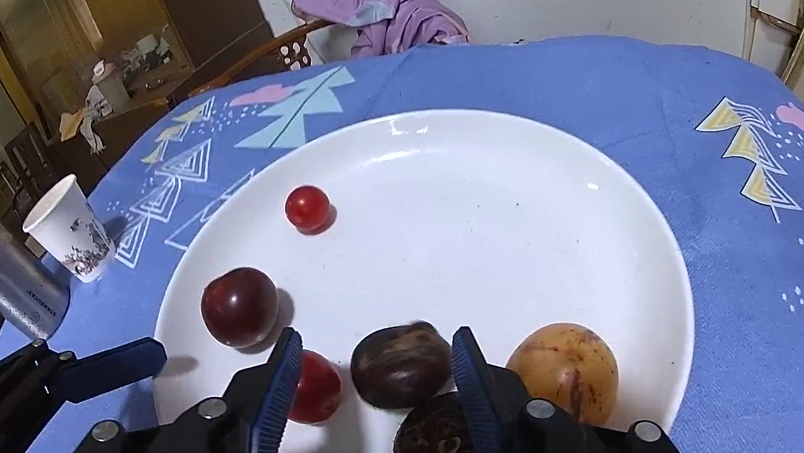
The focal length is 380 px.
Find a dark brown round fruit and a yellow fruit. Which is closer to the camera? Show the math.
Dark brown round fruit: at (241, 300), depth ≈ 16.7 cm
Yellow fruit: at (565, 366), depth ≈ 10.6 cm
Depths: 10.6 < 16.7
Closer to the camera: yellow fruit
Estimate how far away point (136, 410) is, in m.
0.182
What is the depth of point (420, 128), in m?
0.243
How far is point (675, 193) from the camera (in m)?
0.184
